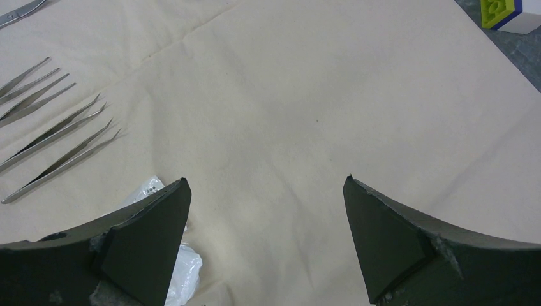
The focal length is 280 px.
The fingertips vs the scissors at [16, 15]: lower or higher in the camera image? lower
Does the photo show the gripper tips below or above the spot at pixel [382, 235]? above
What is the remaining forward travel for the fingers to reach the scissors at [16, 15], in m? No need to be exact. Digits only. 0.21
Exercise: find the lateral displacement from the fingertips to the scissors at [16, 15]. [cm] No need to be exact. left 26
